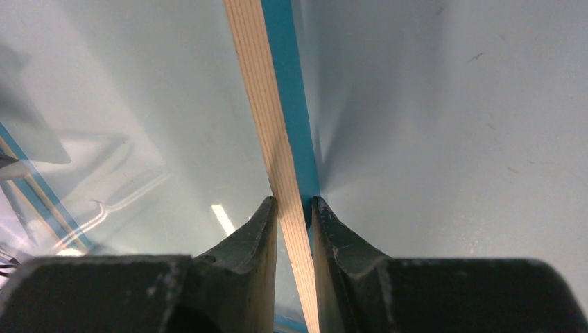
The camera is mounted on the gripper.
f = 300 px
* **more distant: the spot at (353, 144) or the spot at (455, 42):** the spot at (353, 144)
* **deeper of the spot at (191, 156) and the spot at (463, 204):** the spot at (191, 156)
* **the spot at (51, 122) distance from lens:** 9.2 inches
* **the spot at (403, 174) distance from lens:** 5.0 inches
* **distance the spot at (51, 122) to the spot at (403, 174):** 10.5 inches
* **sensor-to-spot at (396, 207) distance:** 5.5 inches
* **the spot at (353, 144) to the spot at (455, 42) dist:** 2.1 inches
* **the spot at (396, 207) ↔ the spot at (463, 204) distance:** 1.1 inches
